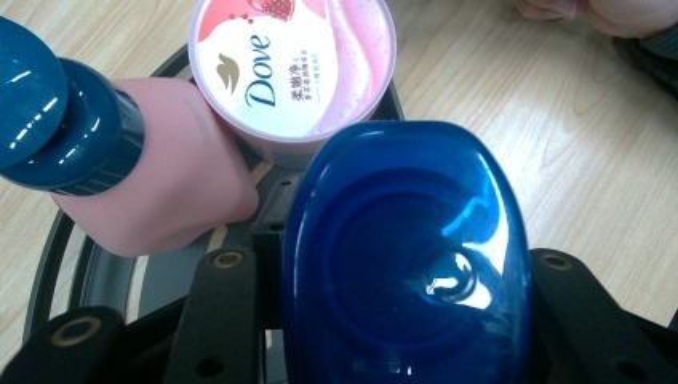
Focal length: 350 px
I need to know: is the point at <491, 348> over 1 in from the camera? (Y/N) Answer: Y
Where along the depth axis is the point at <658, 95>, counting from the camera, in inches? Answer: 10 in
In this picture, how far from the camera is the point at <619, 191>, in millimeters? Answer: 237 mm
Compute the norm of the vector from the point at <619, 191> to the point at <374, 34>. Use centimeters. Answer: 21 cm
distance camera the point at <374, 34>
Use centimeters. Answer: 16 cm
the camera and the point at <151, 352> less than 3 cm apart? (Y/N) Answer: N
